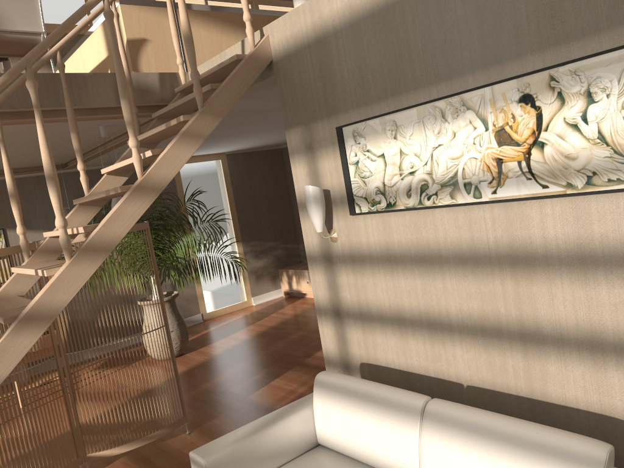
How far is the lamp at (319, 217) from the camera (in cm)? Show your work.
Endpoints: (312, 185), (332, 242)
Actual span ≈ 34.1 cm
Apparent span = √((332 − 312)² + (242 − 185)²) = 60 px
Focal length ≈ 540 px
Distance from the camera = focal length × actual span ÷ apparent span = 540 × 34.1 ÷ 60 = 306.9 cm
